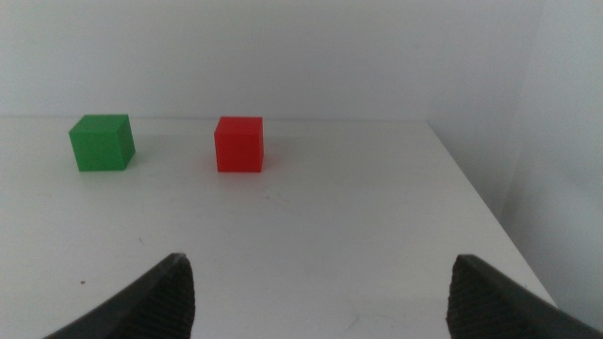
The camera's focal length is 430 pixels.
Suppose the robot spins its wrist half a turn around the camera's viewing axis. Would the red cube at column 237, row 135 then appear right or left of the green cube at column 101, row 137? left
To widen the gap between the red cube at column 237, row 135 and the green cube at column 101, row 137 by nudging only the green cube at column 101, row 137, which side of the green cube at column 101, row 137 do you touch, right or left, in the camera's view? right
